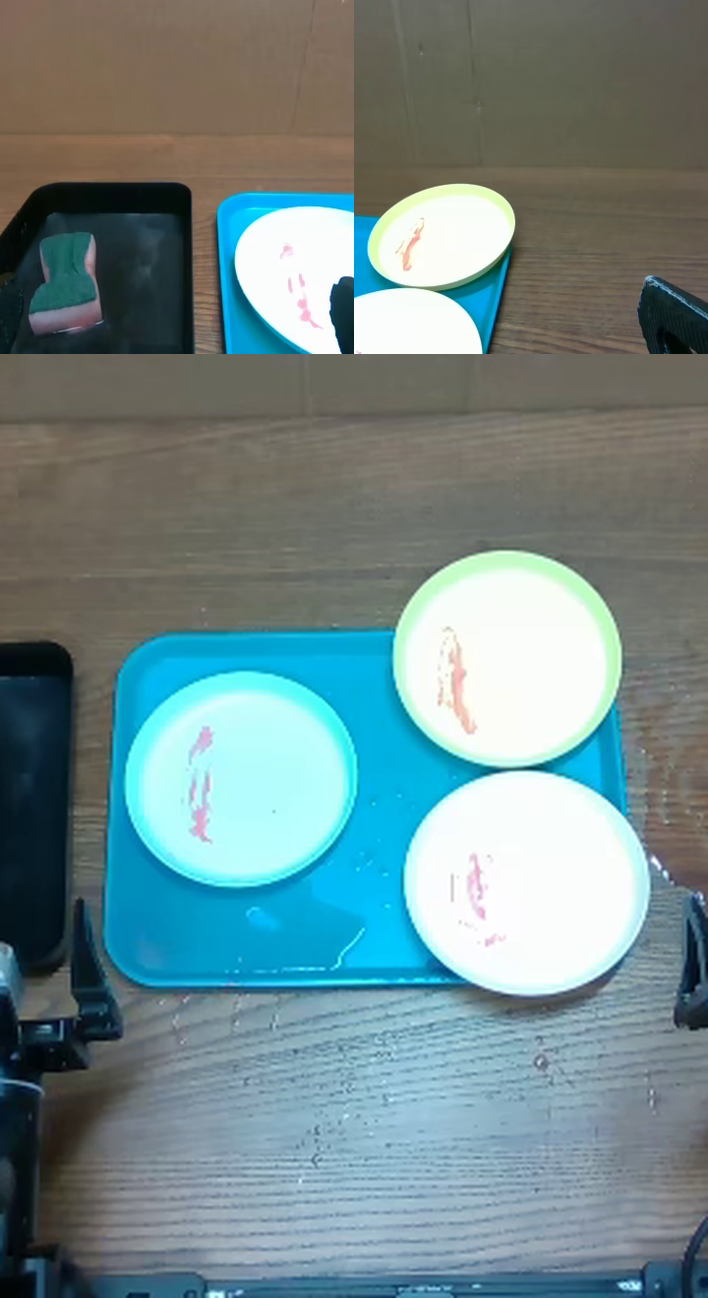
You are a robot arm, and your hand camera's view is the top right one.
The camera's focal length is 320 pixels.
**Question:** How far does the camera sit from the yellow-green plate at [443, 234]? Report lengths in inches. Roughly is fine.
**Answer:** 17 in

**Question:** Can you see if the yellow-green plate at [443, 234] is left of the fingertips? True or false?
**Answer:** True

